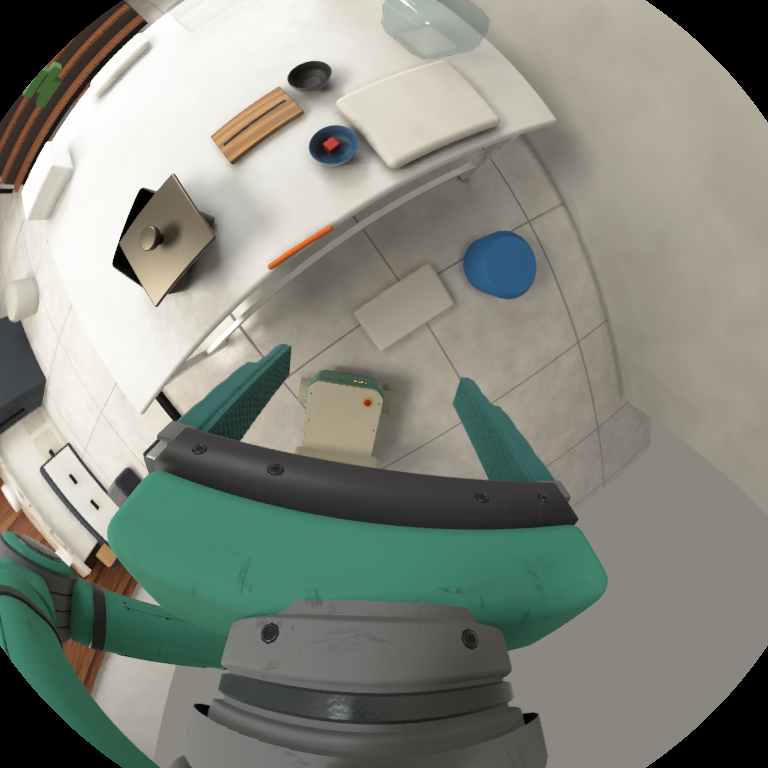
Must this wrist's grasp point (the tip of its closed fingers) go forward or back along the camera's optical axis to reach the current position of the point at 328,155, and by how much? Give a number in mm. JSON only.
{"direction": "forward", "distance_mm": 279}

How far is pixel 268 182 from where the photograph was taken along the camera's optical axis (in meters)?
0.506

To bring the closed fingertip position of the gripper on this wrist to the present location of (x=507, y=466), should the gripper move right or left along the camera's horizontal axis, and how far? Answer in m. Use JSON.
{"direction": "right", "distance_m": 0.066}

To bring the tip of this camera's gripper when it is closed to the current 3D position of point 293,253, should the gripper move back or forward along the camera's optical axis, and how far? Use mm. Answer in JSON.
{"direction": "forward", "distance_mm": 361}

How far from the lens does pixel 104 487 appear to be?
1.760 m

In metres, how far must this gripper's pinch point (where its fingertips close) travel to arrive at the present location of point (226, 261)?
0.605

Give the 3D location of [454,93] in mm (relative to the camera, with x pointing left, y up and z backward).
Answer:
(-170, 702, -398)

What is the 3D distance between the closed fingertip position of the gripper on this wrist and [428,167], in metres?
0.602

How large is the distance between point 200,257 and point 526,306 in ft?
4.900

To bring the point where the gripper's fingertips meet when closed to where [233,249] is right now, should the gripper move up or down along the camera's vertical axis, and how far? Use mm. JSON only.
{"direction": "up", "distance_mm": 322}

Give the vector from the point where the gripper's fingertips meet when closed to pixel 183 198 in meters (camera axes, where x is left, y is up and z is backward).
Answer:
(0.424, 0.392, -0.190)

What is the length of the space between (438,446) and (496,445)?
159.3cm

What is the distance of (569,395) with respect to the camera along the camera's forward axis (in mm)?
1594

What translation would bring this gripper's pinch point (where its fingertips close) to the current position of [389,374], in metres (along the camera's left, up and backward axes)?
(-0.036, 0.044, -1.266)

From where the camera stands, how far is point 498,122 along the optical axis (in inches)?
17.17

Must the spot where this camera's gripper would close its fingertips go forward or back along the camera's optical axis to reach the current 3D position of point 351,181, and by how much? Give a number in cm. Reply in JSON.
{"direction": "forward", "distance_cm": 31.5}

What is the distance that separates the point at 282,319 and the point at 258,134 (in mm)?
961

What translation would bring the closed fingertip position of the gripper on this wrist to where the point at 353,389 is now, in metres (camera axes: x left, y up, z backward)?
(0.131, -0.031, -1.049)

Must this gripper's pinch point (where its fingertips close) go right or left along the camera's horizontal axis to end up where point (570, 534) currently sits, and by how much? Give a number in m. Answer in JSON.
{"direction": "right", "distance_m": 0.061}

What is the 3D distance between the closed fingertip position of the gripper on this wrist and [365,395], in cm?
106.8
